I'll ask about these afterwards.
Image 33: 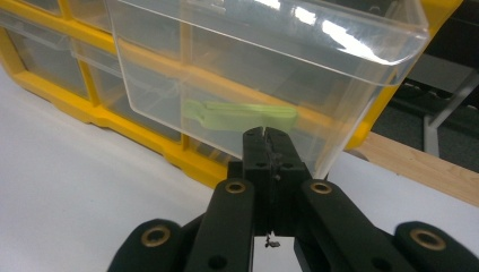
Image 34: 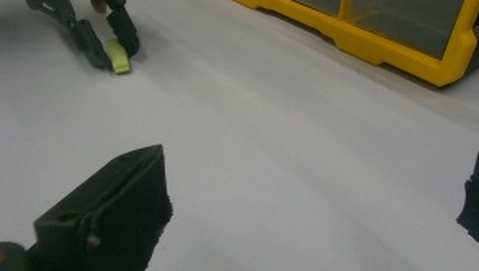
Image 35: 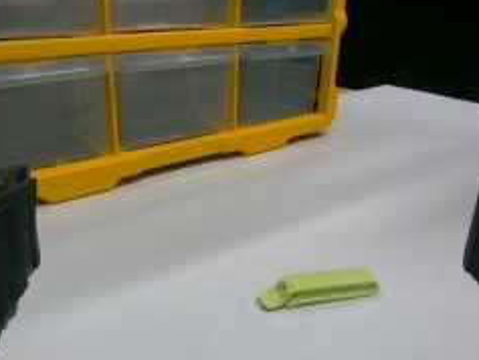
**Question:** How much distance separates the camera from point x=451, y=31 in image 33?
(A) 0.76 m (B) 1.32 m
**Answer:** (B) 1.32 m

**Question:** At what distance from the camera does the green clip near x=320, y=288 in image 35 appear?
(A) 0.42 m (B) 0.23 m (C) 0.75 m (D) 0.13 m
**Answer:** (B) 0.23 m

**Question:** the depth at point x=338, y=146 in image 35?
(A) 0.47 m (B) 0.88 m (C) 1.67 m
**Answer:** (A) 0.47 m

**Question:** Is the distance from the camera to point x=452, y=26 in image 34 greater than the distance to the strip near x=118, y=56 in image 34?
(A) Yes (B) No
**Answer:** (B) No

